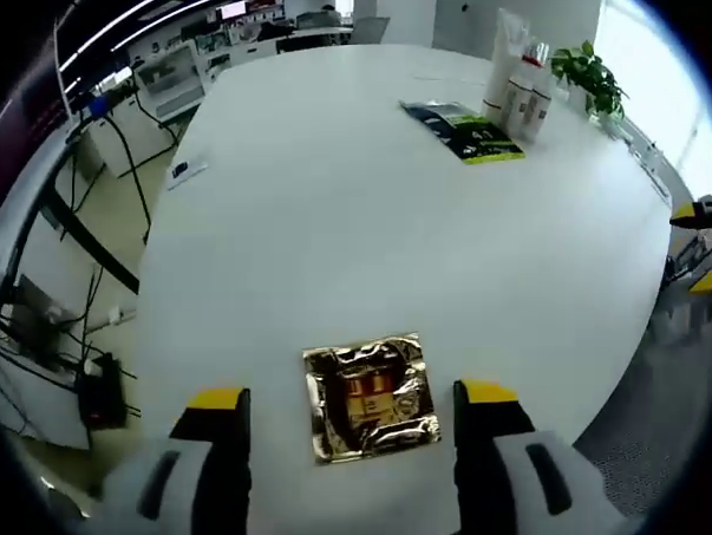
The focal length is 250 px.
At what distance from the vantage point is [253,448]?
9.9 cm

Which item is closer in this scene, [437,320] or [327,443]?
[327,443]

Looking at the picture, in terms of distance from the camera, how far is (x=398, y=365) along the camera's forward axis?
0.12m

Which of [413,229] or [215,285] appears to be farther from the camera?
[413,229]

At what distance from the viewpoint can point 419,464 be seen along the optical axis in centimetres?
9.6

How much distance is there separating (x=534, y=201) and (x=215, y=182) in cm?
32.1

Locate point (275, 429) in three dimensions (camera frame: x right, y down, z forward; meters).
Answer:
(-0.042, 0.085, 0.107)

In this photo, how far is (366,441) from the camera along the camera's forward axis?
10.4 cm

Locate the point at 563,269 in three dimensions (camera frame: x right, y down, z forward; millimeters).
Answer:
(177, 1, 157)

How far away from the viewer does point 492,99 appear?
24.5 centimetres

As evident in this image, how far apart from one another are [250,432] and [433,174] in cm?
24.1

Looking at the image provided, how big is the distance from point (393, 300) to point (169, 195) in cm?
25.2

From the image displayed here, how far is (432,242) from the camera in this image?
0.552 feet

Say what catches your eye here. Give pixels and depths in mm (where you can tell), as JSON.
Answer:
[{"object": "round white table", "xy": [360, 237], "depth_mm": 170}, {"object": "crinkled gold foil sachet", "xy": [371, 397], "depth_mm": 117}, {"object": "potted plant", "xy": [592, 76]}, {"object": "tall tube", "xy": [503, 73]}]

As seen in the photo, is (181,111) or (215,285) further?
(181,111)

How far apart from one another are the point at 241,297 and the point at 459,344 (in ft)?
0.45

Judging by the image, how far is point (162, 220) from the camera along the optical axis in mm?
187

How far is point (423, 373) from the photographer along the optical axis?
0.402ft
